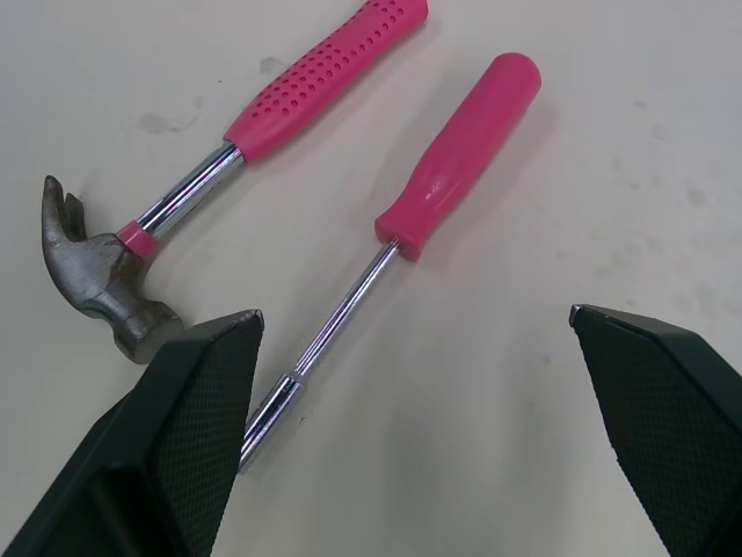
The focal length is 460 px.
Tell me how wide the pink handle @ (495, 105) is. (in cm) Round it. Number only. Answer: 2
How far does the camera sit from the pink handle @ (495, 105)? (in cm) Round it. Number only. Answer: 15
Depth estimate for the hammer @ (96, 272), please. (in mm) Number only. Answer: 139
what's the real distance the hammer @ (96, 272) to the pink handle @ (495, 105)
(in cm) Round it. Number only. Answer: 14
